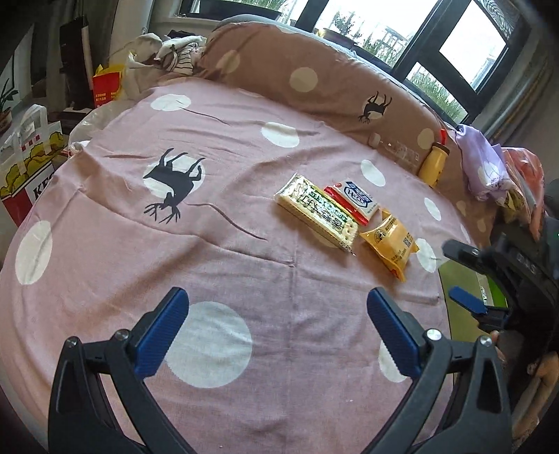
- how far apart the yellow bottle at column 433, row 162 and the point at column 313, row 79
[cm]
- Roughly 42.3 centimeters in a straight line.
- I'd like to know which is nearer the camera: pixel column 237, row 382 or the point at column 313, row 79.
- Pixel column 237, row 382, by the look of it.
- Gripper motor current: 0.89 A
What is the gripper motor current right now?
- 0.89 A
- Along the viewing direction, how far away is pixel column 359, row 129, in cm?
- Close to 50.9 centimeters.
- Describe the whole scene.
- A dotted, pinkish-brown cover is spread over a piece of furniture beneath a dark-framed window, with a few small packs near its middle. Bags stand or lie around the edges, and a yellow bottle is on the right. Gripper fingers reach in from the bottom, and another black and blue device is at the right edge.
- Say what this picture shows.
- Several small packs lie on a pinkish-brown fabric with pale dots and dark deer shapes, with black and blue gripper fingers in the foreground.
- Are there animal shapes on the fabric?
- Yes, dark deer.
